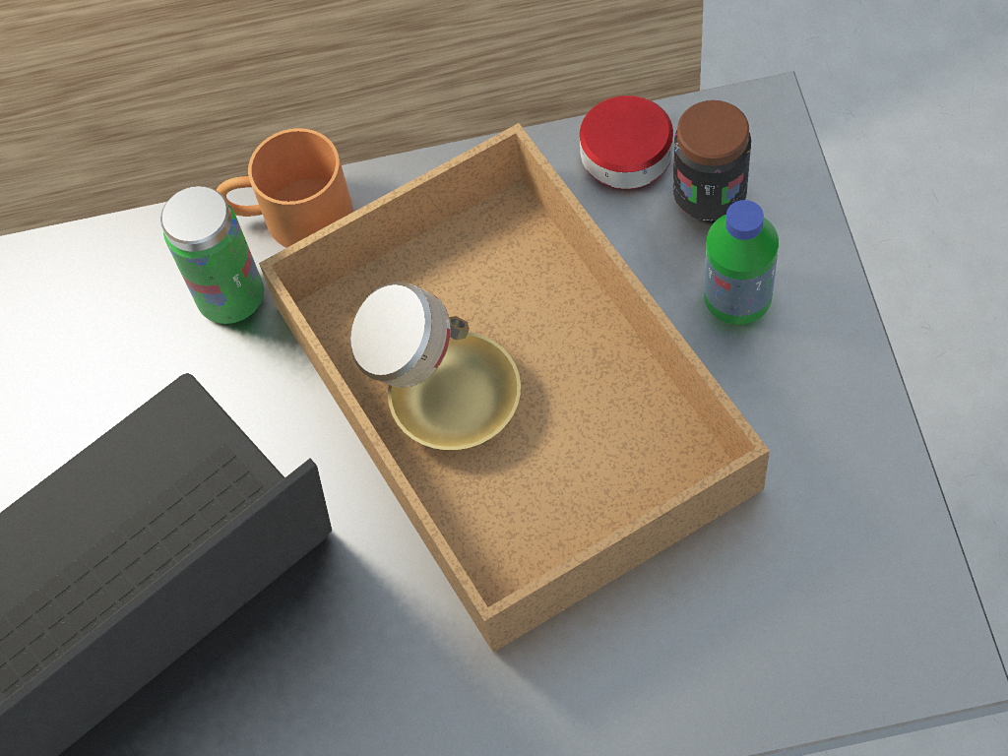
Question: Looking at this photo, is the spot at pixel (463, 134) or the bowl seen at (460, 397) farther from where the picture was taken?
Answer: spot at pixel (463, 134)

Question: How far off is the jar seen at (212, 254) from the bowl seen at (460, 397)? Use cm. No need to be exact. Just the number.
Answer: 24

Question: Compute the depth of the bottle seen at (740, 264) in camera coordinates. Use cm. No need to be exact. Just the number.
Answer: 135

